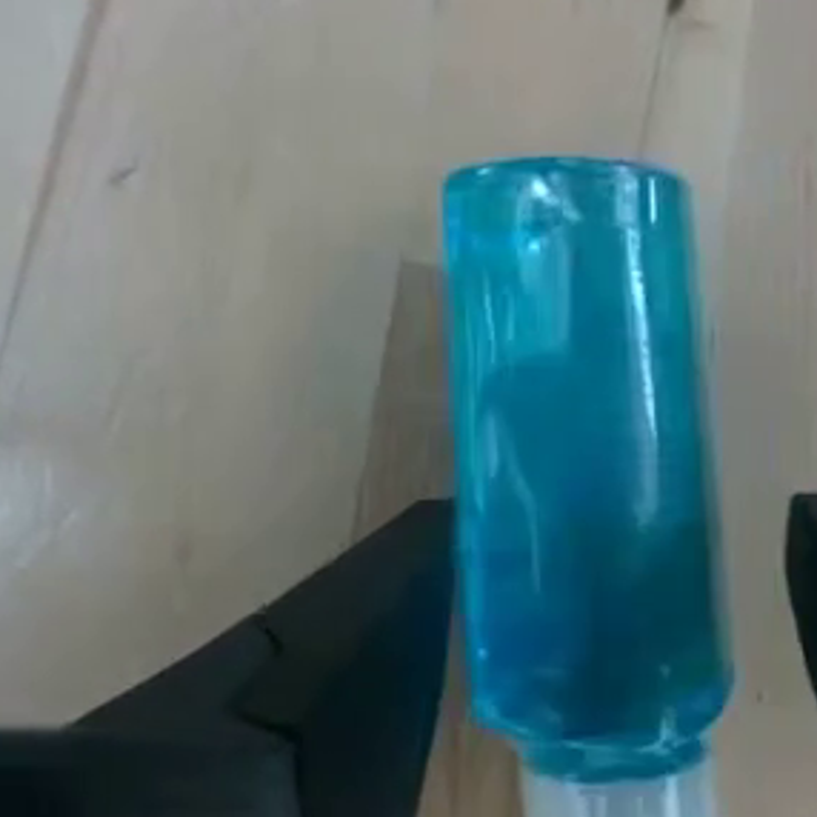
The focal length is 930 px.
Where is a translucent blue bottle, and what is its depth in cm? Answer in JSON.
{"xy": [587, 512], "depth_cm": 9.4}
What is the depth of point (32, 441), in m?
0.105
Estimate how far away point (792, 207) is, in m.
0.140
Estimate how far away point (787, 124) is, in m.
0.142
